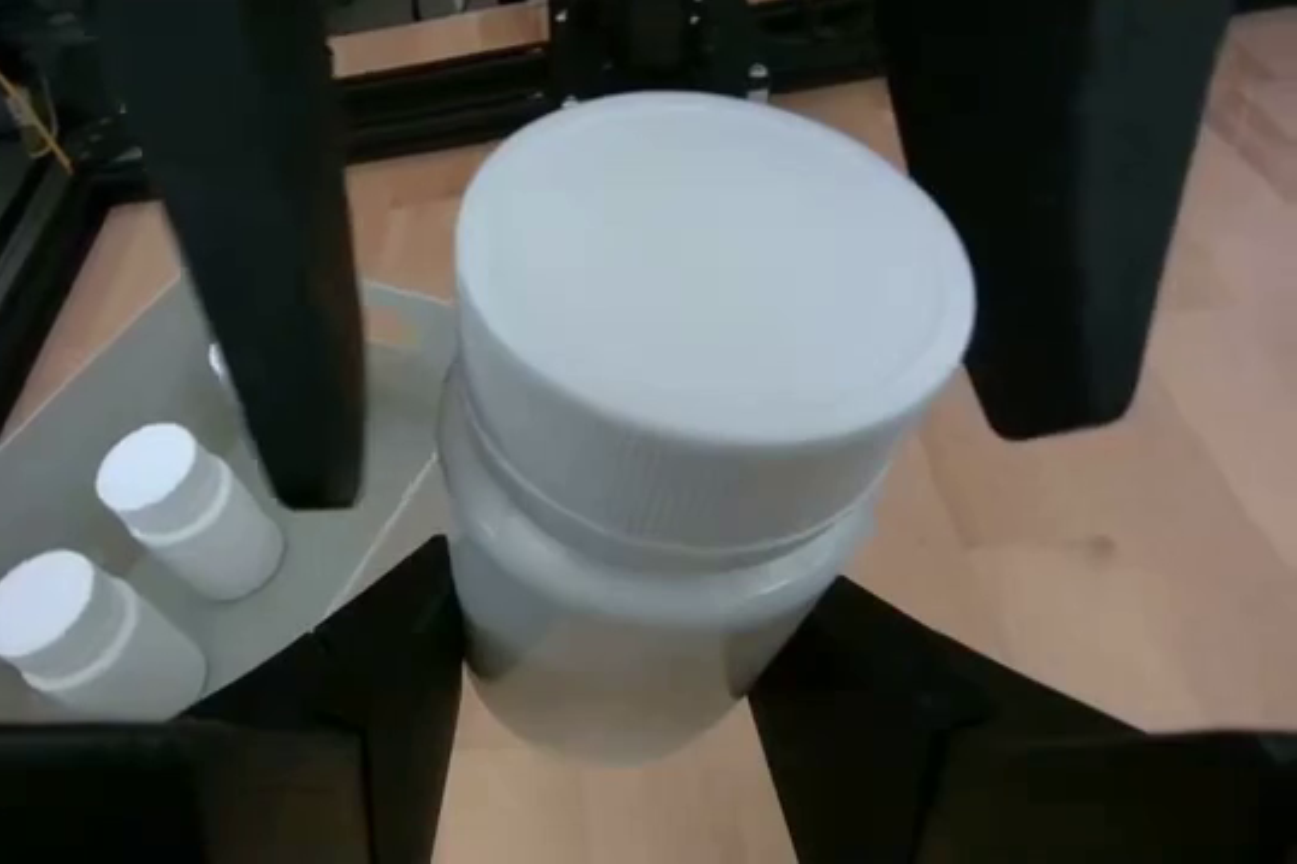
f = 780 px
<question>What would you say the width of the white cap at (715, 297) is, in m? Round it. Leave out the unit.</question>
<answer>0.03</answer>
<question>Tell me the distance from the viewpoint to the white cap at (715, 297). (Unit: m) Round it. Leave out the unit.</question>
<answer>0.05</answer>
